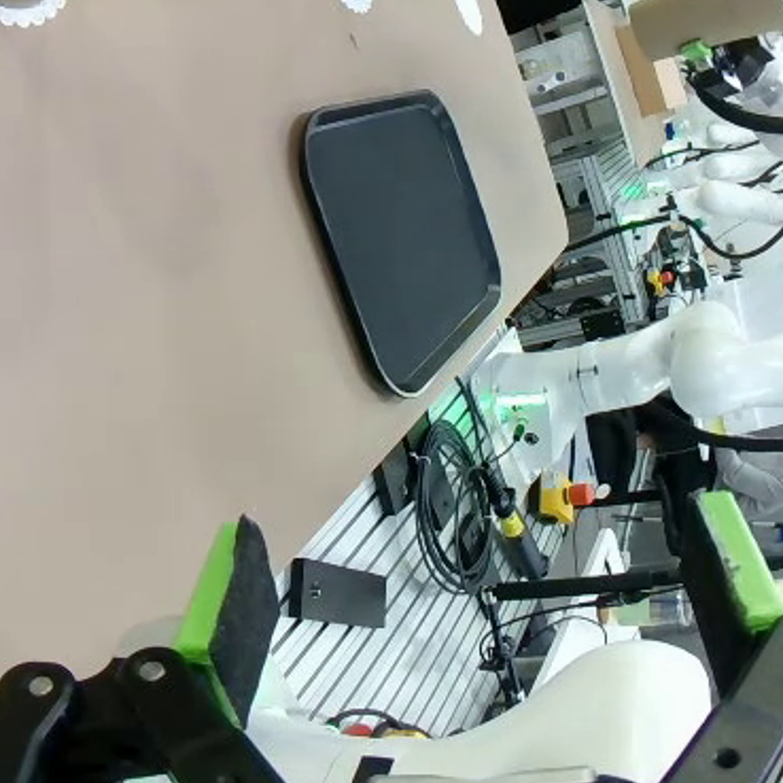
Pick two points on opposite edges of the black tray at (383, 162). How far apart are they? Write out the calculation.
Real size ≈ 26.3 cm
Edge pixels: (361, 102), (449, 357)
Size in the image = √((449 - 361)² + (357 - 102)²) = 270 px
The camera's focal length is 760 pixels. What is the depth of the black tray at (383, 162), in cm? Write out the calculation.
Depth = focal length · real size / size in the image = 760 · 26.3 / 270 = 74.0 cm
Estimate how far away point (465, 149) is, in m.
0.943
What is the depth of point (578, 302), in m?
2.873
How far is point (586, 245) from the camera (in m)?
2.671
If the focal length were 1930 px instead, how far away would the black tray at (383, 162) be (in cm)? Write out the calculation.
Depth = focal length · real size / size in the image = 1930 · 26.3 / 270 = 188.0 cm
